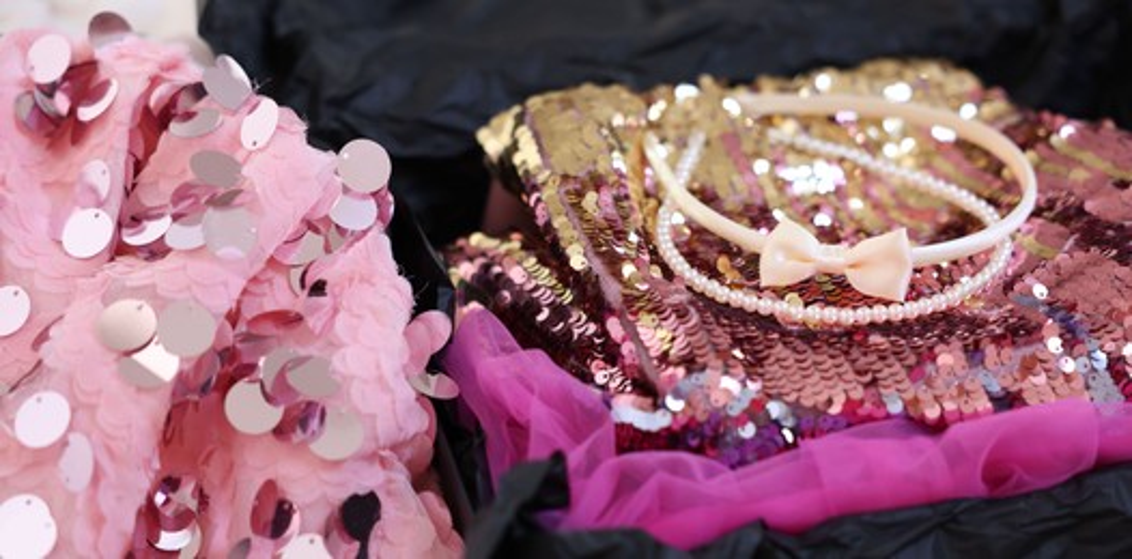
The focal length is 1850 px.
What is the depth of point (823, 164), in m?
0.720
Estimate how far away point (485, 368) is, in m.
0.612
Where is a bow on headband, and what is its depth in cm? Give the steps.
Pixel: (853, 263)
Edge pixels: (762, 254), (911, 267)
Span in pixels = sqrt((911 - 762)**2 + (267 - 254)**2) = 150 px
True span ~ 5.1 cm
Depth = focal length * true span / span in pixels = 1850 * 5.1 / 150 = 62.9 cm
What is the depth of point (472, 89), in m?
0.774
